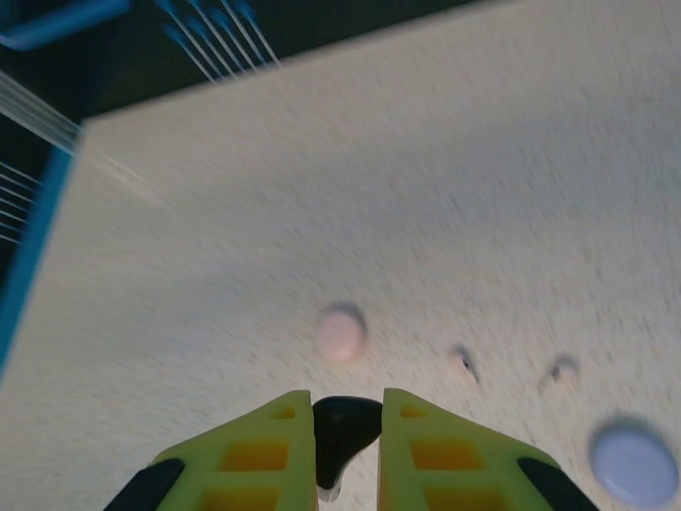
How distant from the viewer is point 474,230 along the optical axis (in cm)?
39.0

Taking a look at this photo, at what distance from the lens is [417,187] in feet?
1.41

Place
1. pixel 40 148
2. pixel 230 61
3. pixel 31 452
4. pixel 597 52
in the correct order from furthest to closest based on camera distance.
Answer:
pixel 40 148 > pixel 230 61 > pixel 31 452 > pixel 597 52

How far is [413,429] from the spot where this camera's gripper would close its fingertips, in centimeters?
2.4

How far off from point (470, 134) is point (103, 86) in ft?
1.87

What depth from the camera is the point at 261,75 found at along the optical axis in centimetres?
58.9

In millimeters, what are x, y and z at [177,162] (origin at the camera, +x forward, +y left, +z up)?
(586, 233, 138)

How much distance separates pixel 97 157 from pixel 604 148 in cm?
70.0

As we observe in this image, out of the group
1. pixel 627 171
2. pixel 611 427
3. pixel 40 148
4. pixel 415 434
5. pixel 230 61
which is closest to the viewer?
pixel 415 434

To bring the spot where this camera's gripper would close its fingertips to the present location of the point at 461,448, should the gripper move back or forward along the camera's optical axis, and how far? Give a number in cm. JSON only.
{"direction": "back", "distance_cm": 2.2}

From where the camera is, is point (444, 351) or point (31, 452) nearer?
point (444, 351)

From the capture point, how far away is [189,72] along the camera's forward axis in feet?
2.01

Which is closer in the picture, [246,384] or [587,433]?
[587,433]

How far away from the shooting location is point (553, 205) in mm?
372

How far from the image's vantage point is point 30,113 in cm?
68.0

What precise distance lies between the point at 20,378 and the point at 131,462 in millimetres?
235

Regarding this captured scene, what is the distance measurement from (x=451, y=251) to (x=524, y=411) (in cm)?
14.8

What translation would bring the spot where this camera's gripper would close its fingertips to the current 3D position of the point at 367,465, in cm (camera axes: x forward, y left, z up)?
(25.6, -2.0, -13.9)

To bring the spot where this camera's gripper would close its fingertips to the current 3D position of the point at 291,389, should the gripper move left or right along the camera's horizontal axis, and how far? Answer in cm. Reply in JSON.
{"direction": "left", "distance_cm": 5.0}

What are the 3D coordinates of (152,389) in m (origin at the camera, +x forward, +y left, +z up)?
(0.458, 0.209, -0.143)

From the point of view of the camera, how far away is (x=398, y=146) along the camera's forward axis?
1.499ft

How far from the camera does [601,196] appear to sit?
14.15 inches

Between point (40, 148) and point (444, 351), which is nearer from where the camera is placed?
point (444, 351)

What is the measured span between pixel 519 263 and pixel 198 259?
0.36 meters

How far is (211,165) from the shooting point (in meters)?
0.56

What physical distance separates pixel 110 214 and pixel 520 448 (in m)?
0.65

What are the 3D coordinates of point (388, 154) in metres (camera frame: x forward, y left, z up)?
(0.458, -0.051, 0.115)
